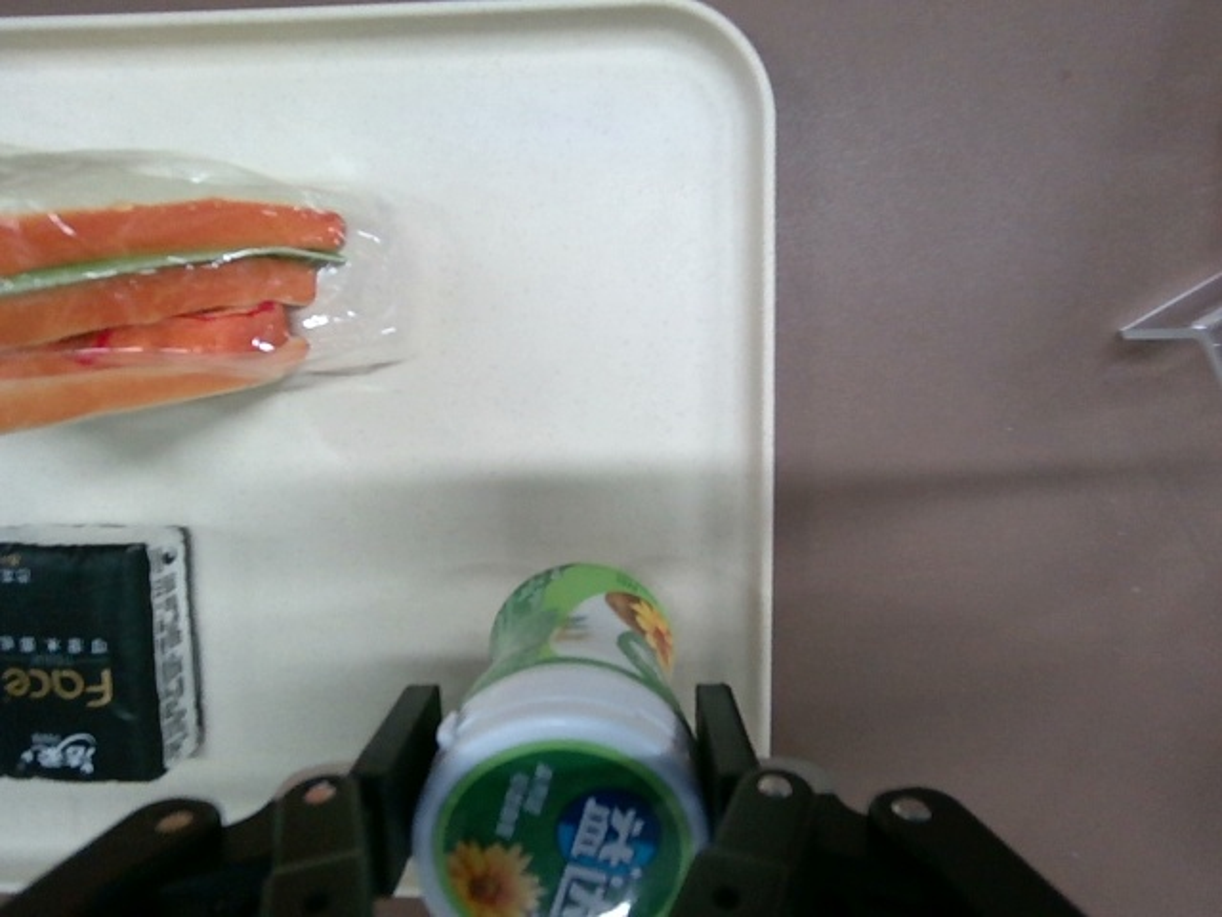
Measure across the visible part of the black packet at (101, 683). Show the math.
Physical span: about 7.5 cm
Edges: (101, 526), (101, 780)
Apparent span = 780 - 526 = 254 px
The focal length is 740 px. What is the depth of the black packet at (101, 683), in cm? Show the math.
Depth = focal length * physical span / apparent span = 740 * 7.5 / 254 = 21.9 cm
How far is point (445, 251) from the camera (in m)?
0.219
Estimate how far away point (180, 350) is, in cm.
18.1
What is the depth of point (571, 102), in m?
0.212
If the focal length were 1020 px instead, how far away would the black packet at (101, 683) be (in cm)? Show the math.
Depth = focal length * physical span / apparent span = 1020 * 7.5 / 254 = 30.1 cm
